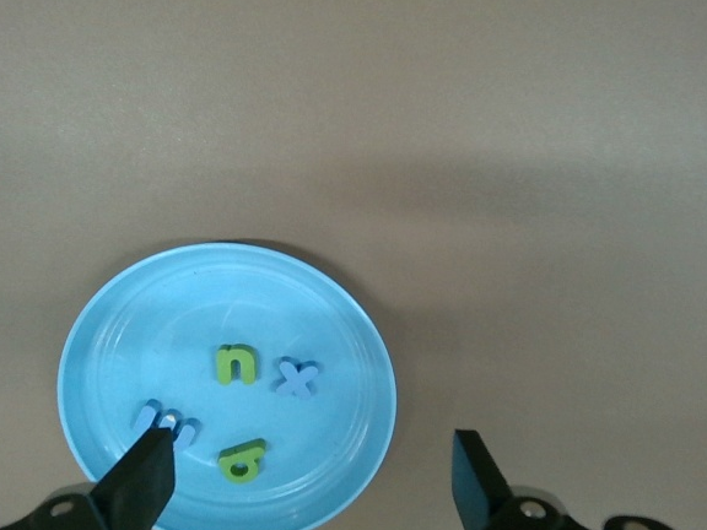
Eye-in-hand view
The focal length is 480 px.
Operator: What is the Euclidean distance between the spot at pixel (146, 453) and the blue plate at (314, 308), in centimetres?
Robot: Best guess: 16.6 centimetres.
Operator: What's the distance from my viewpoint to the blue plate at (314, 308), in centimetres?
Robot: That's 28.9 centimetres.
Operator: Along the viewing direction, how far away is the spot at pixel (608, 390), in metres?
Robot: That's 0.329 metres.
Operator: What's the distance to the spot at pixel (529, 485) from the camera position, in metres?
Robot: The camera is 0.340 metres from the spot at pixel (529, 485).
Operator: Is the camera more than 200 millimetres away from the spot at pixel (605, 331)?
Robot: Yes
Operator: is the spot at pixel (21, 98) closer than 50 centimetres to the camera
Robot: Yes
